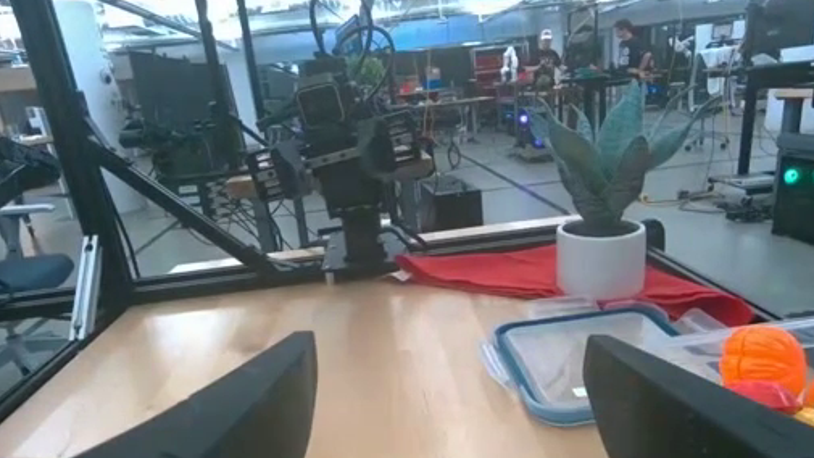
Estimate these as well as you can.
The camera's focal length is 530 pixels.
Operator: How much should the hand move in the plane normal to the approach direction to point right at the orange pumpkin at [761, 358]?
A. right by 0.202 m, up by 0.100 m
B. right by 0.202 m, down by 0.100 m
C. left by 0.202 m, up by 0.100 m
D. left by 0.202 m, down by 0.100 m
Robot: B
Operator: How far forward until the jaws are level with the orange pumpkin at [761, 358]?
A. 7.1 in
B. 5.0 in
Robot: A
